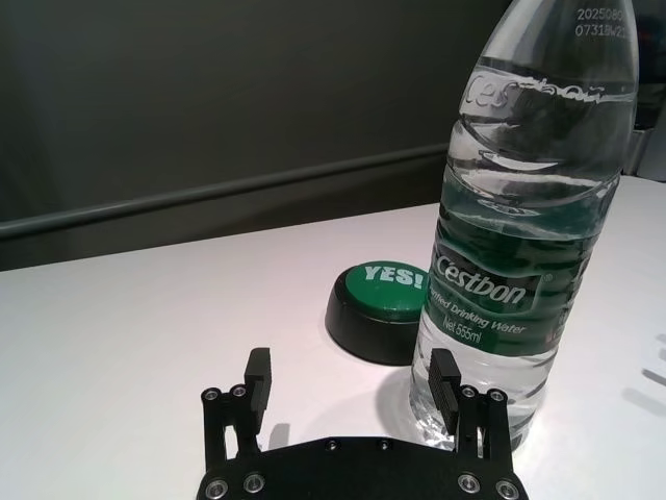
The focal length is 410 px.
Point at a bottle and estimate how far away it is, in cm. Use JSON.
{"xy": [520, 207], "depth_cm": 13.7}
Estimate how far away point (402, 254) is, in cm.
38.7
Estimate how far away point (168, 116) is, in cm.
56.0
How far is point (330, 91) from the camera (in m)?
0.695
